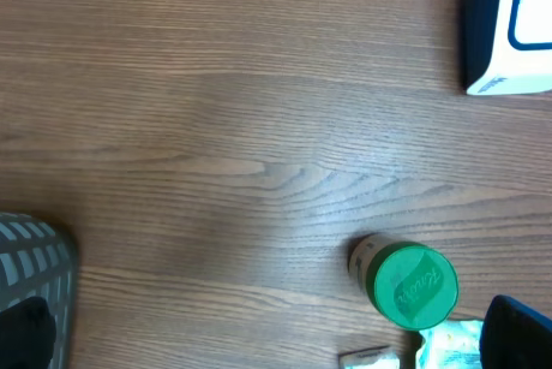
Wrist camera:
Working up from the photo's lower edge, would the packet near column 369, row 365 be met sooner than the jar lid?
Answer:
Yes
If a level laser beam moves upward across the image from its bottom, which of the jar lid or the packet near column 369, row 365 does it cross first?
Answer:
The packet
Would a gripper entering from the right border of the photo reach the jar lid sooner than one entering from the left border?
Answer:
Yes
